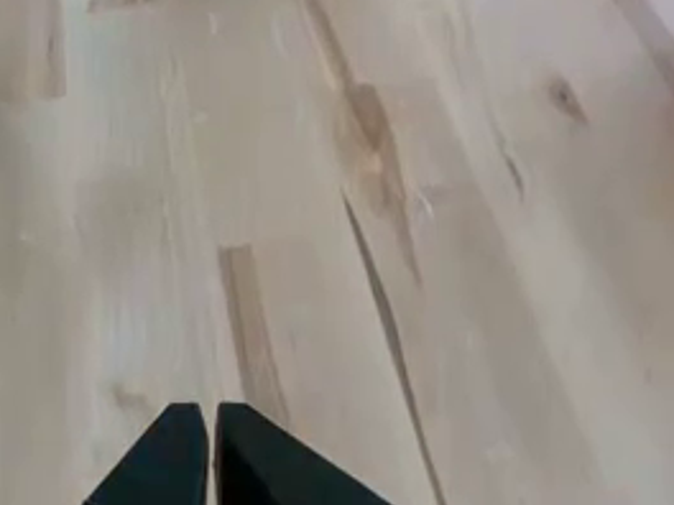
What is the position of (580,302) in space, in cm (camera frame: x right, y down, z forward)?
(6.8, 1.5, 26.1)

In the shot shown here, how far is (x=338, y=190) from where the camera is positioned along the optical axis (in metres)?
0.281

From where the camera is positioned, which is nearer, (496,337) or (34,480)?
(34,480)

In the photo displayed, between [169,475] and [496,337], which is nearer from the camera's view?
[169,475]

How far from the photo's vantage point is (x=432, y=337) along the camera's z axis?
0.817 ft

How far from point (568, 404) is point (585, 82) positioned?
128 millimetres

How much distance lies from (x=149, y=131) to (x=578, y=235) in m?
0.143

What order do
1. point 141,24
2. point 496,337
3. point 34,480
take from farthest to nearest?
point 141,24 > point 496,337 > point 34,480

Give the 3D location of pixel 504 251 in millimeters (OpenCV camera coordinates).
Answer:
(48, 0, 271)

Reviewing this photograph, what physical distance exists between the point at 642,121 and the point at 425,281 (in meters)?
0.101

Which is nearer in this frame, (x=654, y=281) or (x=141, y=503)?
(x=141, y=503)

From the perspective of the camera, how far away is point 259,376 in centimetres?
23.6

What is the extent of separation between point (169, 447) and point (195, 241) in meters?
0.179

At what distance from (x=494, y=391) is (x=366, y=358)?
35mm

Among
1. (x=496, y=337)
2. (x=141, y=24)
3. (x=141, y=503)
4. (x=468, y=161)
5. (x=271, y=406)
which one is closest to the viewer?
(x=141, y=503)

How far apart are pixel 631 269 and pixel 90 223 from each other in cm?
16.5

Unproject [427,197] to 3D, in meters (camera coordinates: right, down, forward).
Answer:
(0.027, -0.017, 0.282)

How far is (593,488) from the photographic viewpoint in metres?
0.226

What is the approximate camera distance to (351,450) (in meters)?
0.226

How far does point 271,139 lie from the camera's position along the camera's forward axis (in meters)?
0.293

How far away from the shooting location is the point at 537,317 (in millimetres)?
257

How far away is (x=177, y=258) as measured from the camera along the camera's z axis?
259mm

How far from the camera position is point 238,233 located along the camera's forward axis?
0.876 ft
